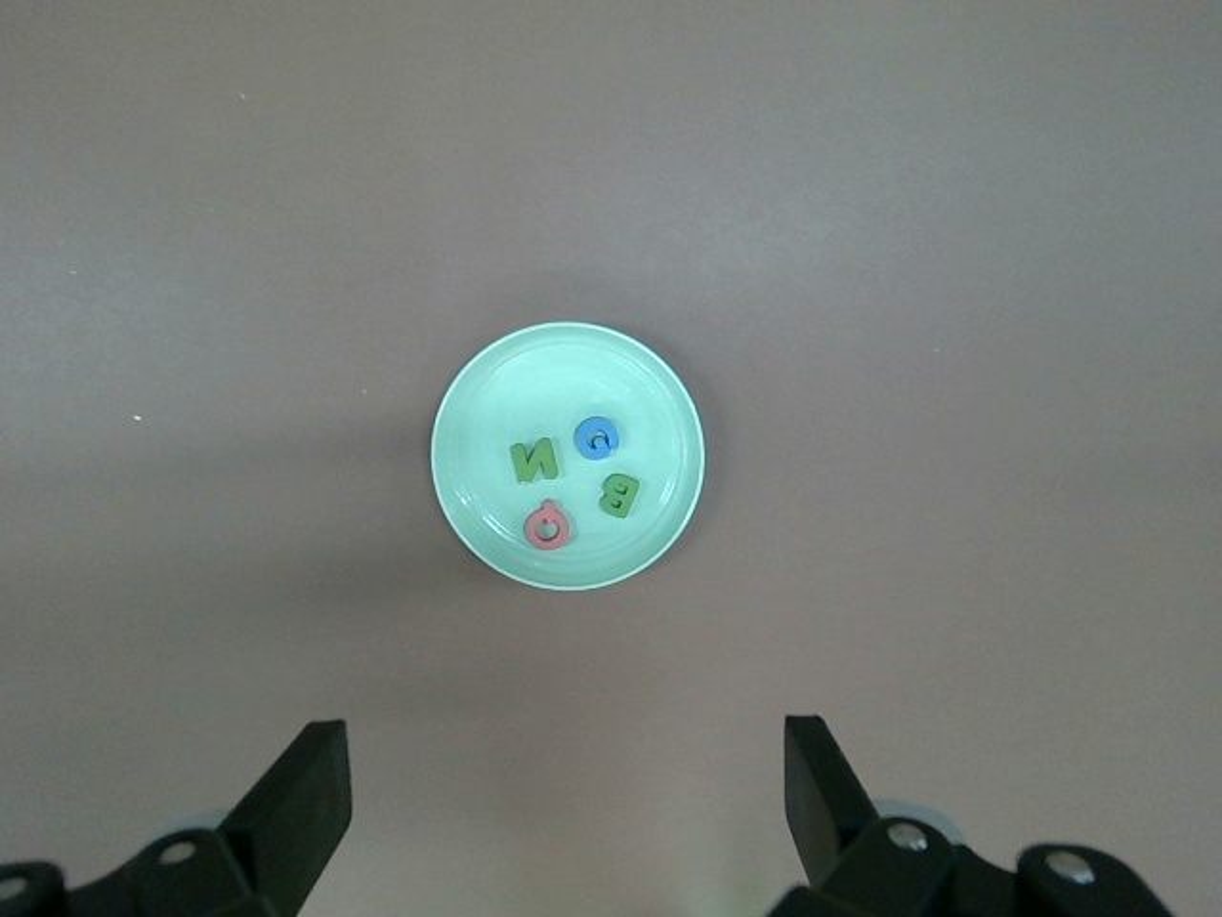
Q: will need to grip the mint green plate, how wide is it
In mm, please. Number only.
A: 197
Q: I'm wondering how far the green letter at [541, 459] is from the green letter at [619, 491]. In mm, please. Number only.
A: 63
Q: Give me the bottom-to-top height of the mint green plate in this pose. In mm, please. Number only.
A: 16
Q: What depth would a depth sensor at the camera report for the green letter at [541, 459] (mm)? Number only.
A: 549
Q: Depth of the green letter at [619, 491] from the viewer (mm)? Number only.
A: 556
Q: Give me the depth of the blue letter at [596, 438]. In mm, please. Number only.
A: 548
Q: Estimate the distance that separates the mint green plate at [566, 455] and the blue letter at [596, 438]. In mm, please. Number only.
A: 27
